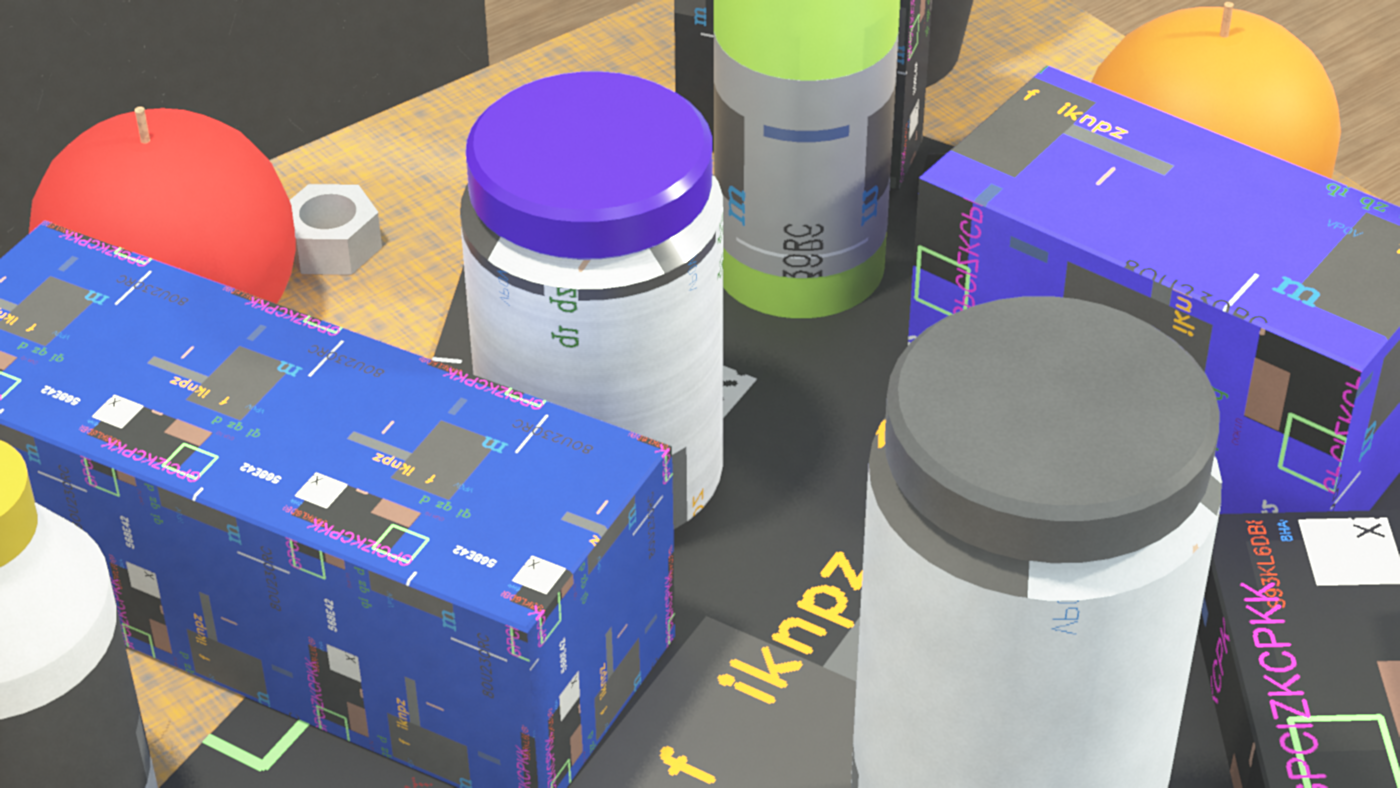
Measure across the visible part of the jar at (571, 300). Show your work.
Physical span ≈ 6.2 cm
Edge pixels: (467, 300), (722, 300)
Span in the image = 722 - 467 = 255 px
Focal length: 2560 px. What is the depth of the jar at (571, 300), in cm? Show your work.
Distance from the camera = focal length × physical span / span in the image = 2560 × 6.2 / 255 = 62.2 cm
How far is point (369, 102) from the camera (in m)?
1.219
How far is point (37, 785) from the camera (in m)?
0.557
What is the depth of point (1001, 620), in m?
0.478
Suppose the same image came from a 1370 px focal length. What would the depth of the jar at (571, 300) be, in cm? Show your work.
Distance from the camera = focal length × physical span / span in the image = 1370 × 6.2 / 255 = 33.3 cm
